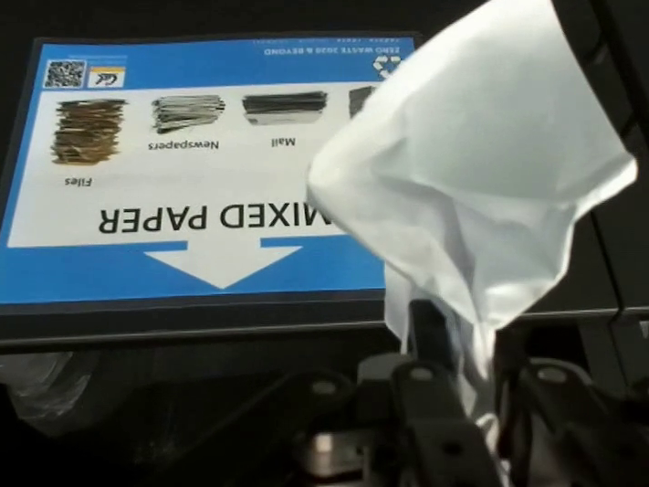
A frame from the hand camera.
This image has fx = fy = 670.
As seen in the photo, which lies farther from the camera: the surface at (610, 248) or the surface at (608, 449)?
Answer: The surface at (610, 248).
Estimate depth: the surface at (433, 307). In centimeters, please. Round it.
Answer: 15 cm.
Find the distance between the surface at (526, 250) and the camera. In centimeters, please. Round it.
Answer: 14 cm.
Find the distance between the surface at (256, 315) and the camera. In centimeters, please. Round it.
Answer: 39 cm.
